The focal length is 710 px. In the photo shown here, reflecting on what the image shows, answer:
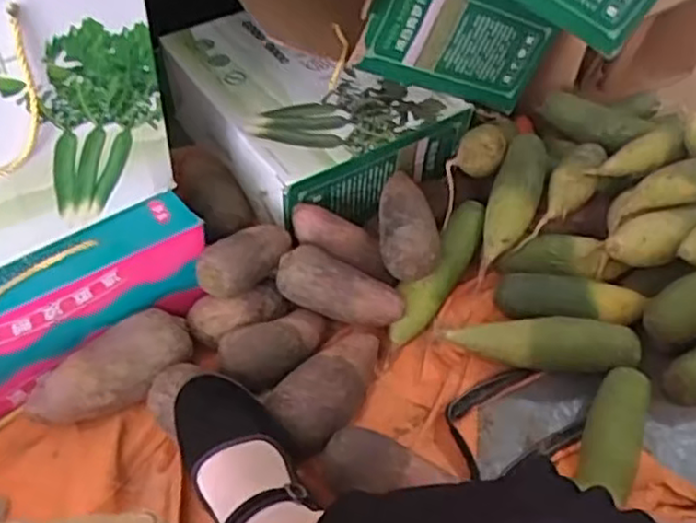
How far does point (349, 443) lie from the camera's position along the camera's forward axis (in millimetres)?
656

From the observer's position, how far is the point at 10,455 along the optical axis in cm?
69.3

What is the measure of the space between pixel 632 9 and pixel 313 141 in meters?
0.381

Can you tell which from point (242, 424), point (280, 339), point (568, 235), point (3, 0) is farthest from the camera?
point (568, 235)

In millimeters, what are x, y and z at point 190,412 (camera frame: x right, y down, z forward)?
(-140, 134, 628)

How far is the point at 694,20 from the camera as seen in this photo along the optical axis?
112.5 cm

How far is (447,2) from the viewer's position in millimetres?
805

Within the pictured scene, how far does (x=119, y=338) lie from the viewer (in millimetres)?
702

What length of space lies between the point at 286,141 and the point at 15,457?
446 millimetres

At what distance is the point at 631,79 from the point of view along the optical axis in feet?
3.830

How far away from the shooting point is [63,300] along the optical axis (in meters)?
0.678

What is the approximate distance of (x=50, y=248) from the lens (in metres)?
0.702

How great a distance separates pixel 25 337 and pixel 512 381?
1.666ft

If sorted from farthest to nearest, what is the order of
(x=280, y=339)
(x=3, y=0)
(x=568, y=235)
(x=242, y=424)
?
1. (x=568, y=235)
2. (x=280, y=339)
3. (x=242, y=424)
4. (x=3, y=0)

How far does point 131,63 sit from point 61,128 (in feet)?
0.284

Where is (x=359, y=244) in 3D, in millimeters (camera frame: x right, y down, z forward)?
(14, -20, 830)

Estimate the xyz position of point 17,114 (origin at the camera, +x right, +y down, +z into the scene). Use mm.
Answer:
(-279, -124, 596)

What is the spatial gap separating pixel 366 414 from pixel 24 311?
357mm

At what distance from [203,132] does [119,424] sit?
1.456 feet

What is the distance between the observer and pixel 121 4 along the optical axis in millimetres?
603

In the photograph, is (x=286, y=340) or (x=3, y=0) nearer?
(x=3, y=0)

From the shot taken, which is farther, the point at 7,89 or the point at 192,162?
the point at 192,162

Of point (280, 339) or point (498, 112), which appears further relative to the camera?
point (498, 112)
